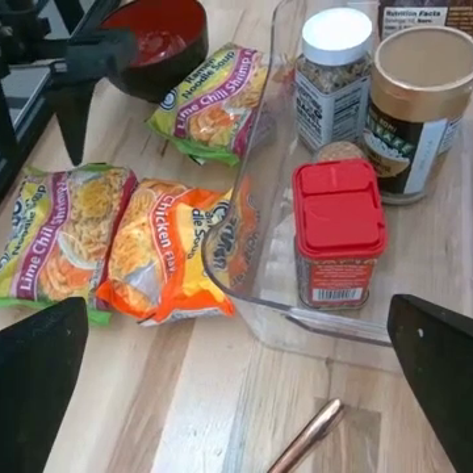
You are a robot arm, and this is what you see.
The vertical direction in the picture that takes the jar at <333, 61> to the red-lidded container at <339, 216> is down.
The sideways direction that takes the gripper toward the red-lidded container at <339, 216> is right.
In the image, the sideways direction away from the jar for the gripper is left.
